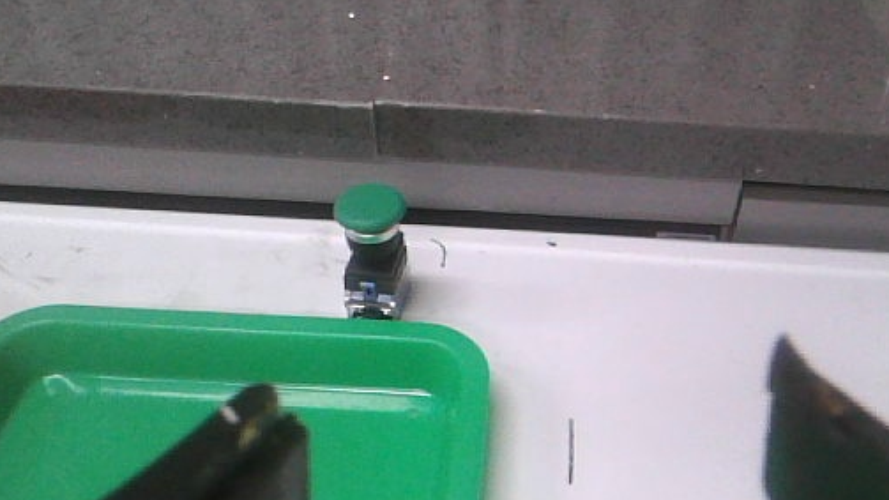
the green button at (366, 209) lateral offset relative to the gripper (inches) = left by 3
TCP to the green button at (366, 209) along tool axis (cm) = 33
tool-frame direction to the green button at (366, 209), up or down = down
